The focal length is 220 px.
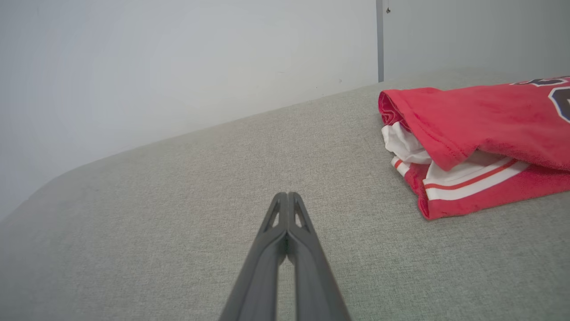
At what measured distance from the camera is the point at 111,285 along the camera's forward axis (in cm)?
21.6

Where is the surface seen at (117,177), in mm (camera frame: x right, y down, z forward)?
(-292, 31, 382)

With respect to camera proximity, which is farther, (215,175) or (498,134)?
(215,175)

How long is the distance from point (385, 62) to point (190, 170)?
0.63 meters

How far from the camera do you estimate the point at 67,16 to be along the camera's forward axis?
503mm

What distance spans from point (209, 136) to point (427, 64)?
669 mm

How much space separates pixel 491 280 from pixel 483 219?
4.8 cm

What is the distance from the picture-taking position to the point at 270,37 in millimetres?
553

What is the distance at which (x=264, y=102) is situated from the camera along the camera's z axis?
663 mm

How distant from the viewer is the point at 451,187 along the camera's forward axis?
185 millimetres

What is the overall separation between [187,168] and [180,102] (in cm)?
41.6

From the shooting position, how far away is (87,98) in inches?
25.60

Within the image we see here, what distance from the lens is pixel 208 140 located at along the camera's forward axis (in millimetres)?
394

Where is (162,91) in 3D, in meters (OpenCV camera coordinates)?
(-0.355, -0.200, 0.640)

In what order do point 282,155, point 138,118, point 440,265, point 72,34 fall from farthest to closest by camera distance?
point 138,118 > point 72,34 > point 282,155 > point 440,265

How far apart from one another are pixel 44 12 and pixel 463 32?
1.10 meters

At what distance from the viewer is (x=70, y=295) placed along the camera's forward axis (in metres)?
0.22

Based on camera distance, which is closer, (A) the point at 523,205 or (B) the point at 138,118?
(A) the point at 523,205

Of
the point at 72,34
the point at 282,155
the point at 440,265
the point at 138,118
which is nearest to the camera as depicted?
the point at 440,265

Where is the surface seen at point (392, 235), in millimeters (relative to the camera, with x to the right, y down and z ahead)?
(87, 61, 175)

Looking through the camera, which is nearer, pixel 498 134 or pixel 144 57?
pixel 498 134

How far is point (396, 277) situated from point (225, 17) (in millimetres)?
603

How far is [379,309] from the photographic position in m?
0.14
